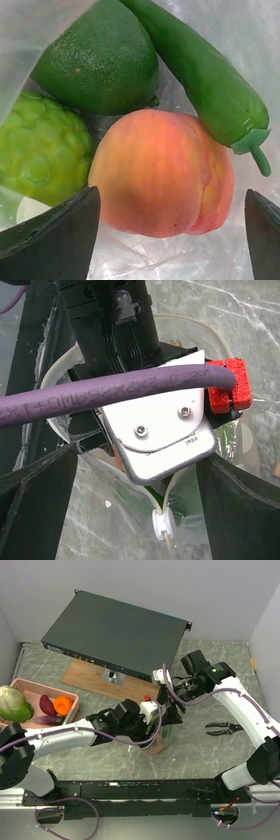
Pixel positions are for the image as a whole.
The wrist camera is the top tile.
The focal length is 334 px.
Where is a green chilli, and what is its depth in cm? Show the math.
Pixel: (208, 86)
Edges: (184, 87), (222, 54)
Span in pixels = √((222 − 184)² + (87 − 54)²) = 50 px
Real span ≈ 2.7 cm
Depth = focal length × real span / span in pixels = 334 × 2.7 / 50 = 18.0 cm
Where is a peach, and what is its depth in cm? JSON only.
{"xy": [160, 176], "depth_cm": 15.4}
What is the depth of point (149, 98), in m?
0.207
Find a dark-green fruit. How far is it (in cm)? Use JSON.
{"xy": [99, 58], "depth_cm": 17.9}
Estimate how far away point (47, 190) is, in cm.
17.2
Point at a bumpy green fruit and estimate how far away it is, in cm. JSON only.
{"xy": [36, 148], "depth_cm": 17.1}
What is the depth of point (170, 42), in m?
0.191
